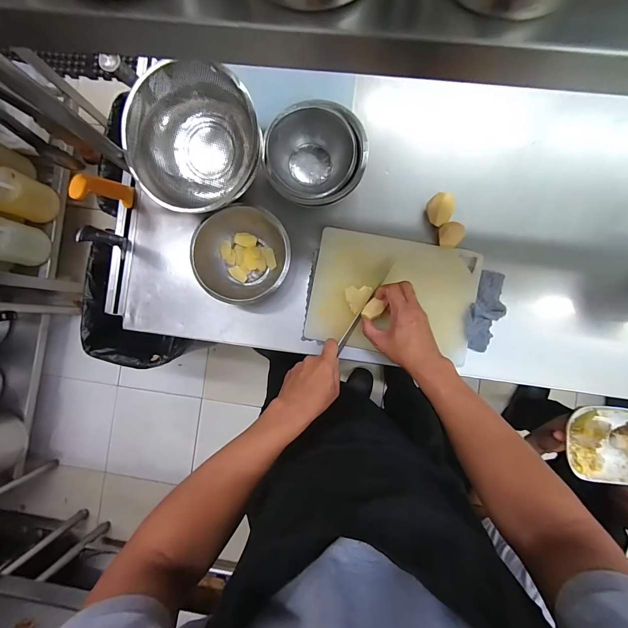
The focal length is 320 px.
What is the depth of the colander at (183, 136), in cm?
54.2
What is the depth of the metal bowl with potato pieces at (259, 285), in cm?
58.7
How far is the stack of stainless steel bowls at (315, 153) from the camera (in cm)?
56.0
